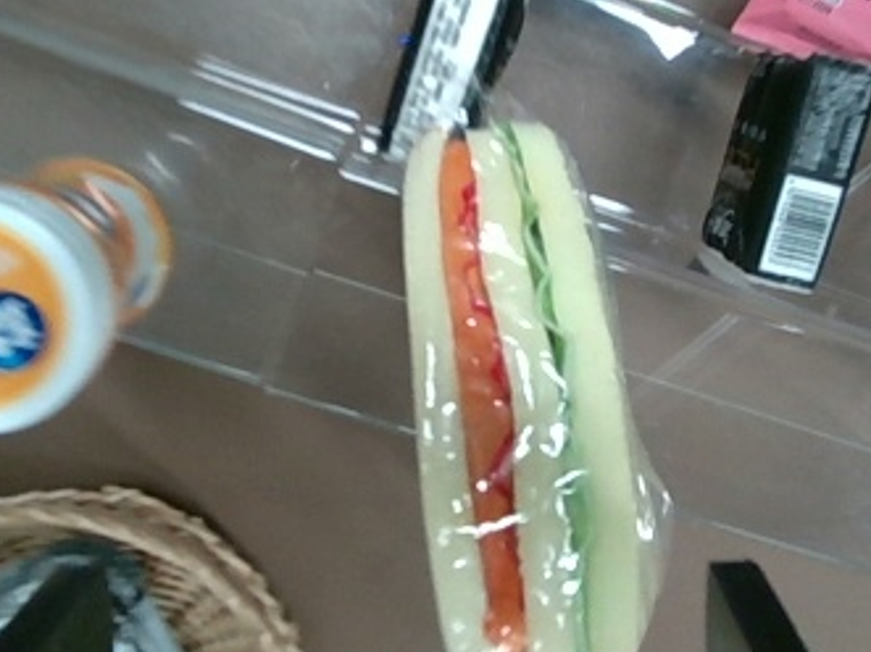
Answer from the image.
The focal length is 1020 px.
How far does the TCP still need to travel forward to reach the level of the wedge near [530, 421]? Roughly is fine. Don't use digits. Nine centimetres.
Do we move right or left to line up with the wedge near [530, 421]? Right.
